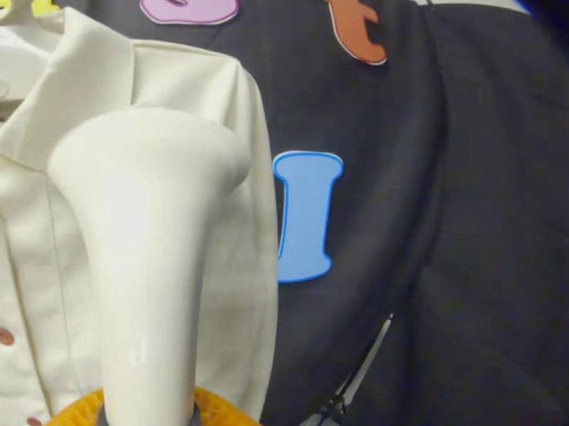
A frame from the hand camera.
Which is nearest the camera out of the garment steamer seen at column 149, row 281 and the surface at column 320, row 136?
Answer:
the garment steamer seen at column 149, row 281
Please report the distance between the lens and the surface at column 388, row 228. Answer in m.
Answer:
0.740 metres
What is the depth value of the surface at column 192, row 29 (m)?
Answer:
0.518 metres
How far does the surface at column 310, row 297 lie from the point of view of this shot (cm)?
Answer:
73.6 centimetres
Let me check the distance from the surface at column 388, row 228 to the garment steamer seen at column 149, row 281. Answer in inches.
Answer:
27.9 inches
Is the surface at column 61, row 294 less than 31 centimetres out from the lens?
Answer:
yes
